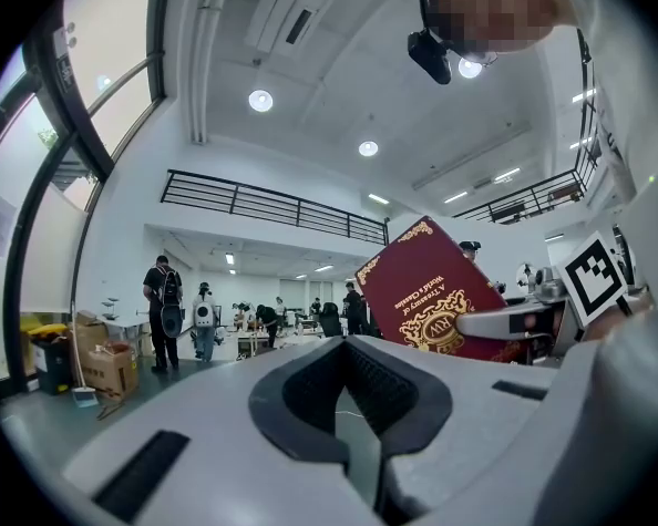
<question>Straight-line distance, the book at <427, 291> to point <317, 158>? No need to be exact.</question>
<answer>~5.6 meters.</answer>
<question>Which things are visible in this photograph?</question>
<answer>The photograph shows a dark red book held by a gripper, a black-and-white square marker, several people, cardboard boxes, ceiling lights and black railings.</answer>
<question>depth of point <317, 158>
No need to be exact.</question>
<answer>~4.7 meters.</answer>
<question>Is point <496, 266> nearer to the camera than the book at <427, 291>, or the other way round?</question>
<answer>The book at <427, 291>.</answer>
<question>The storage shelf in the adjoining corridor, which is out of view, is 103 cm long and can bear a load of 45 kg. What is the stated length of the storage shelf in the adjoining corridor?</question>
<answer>103 cm</answer>
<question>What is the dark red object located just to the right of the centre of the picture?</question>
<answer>It is a hardcover book with gold decoration.</answer>
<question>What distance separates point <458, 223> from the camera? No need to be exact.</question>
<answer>~3.5 meters.</answer>
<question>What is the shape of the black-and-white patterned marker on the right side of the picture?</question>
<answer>Square</answer>
